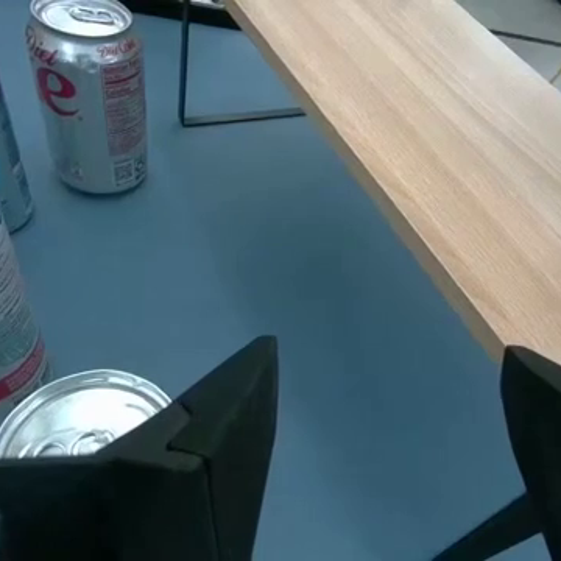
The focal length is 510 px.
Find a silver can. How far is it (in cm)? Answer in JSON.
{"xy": [83, 44], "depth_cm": 29.5}
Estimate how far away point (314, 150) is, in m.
0.494
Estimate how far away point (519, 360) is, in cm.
9.7
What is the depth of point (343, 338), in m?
0.355
